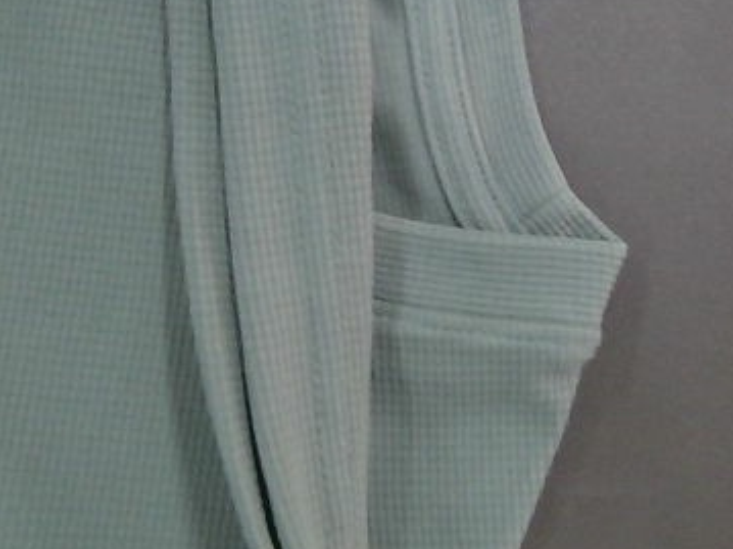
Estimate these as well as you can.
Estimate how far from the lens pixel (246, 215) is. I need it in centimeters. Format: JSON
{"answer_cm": 20.0}
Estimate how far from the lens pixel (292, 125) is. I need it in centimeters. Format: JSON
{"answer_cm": 20.2}
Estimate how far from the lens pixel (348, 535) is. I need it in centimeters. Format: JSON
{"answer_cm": 19.6}
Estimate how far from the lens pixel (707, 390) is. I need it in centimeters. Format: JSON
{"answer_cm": 21.1}
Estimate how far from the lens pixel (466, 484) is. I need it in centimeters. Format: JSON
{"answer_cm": 20.2}
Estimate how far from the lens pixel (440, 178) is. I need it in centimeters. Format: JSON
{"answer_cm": 20.3}
